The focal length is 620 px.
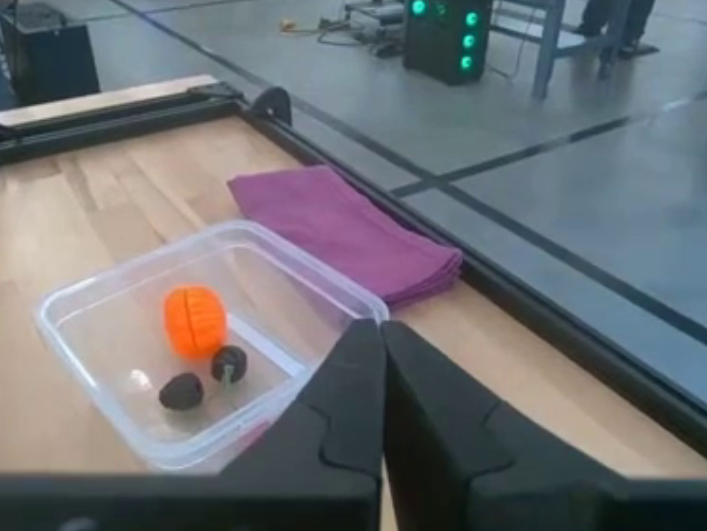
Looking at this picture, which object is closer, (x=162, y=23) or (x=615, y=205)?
(x=615, y=205)

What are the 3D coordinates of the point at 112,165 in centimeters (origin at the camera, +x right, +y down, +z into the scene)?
(-27.7, -11.4, 68.9)

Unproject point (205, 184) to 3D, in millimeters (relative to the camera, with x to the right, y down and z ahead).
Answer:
(-161, -88, 657)

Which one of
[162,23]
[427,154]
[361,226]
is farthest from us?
[162,23]

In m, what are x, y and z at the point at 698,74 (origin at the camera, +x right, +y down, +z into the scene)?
(2.072, -1.149, 3.751)

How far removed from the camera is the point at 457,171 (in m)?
2.633

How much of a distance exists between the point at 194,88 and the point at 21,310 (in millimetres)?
489

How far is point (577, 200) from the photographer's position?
245.5 cm

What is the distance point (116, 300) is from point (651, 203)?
244.2cm

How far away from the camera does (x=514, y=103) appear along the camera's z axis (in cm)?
329.5

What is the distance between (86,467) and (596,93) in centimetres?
360.5

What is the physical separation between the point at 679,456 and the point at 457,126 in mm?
2797

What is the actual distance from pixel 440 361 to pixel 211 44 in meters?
4.399

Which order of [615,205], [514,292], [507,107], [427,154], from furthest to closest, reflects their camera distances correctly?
[507,107]
[427,154]
[615,205]
[514,292]

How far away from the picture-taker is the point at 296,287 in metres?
0.442

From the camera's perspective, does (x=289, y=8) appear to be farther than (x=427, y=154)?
Yes

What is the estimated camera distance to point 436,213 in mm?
2343

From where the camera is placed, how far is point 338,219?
575 millimetres

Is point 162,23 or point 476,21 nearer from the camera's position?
point 476,21

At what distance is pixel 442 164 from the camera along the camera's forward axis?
2.682 m

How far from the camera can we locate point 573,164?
106.73 inches

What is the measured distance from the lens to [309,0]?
495.4 cm

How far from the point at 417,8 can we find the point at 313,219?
10.653 feet
